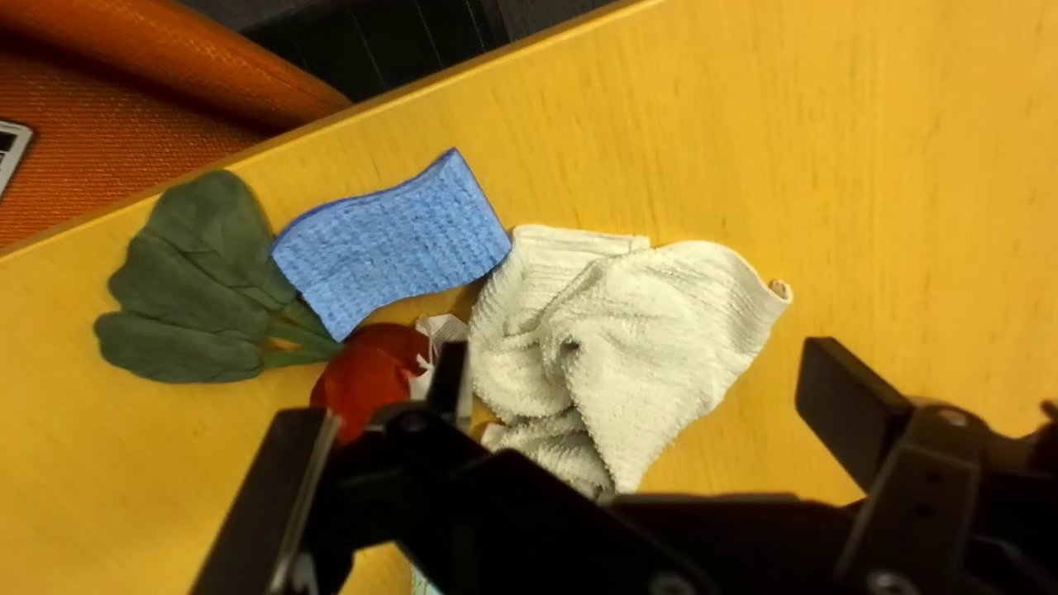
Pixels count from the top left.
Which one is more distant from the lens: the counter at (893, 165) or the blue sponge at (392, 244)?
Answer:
the counter
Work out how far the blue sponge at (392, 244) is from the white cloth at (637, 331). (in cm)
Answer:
It's about 14.6cm.
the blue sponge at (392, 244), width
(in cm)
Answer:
roughly 5.7cm
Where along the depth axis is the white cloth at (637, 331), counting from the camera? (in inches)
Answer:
The white cloth at (637, 331) sits about 13.7in away.
